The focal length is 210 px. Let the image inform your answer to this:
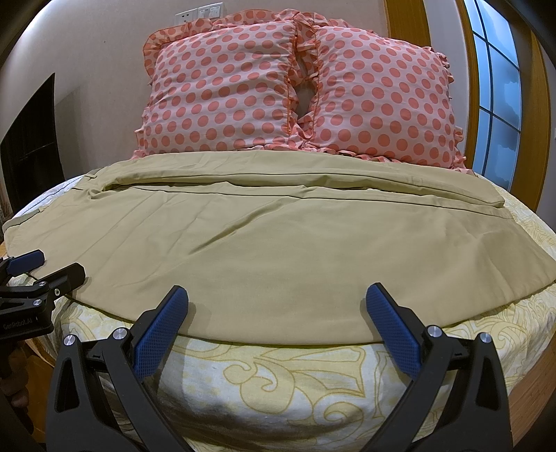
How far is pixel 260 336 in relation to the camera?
0.088 meters

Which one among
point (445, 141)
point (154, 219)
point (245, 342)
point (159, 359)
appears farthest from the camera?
point (445, 141)

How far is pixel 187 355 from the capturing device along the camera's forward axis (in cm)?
7.9

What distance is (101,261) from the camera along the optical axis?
12.9 centimetres

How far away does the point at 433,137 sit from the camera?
35.6 centimetres

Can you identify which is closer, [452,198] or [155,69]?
[452,198]

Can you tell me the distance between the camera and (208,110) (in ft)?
1.387

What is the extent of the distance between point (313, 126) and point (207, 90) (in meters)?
0.268

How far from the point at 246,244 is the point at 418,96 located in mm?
500

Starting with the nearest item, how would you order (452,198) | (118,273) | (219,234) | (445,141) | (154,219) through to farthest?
(118,273)
(219,234)
(154,219)
(452,198)
(445,141)

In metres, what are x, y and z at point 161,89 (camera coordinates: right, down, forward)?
(-0.310, -0.366, 0.423)

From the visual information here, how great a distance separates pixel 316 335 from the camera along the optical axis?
0.287ft

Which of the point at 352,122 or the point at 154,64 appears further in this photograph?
the point at 154,64

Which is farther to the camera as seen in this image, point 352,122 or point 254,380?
point 352,122

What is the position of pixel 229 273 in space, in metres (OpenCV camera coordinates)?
(-0.029, 0.028, 0.126)

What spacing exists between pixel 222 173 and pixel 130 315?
0.705 feet

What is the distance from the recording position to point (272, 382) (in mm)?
70

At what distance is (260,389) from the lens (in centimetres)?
6.7

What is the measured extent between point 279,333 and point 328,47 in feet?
1.892

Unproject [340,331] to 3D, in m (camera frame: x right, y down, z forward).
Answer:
(0.029, 0.049, 0.088)

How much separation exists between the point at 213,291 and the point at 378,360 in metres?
0.092

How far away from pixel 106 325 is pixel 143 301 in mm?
30

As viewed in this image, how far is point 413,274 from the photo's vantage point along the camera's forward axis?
115 mm
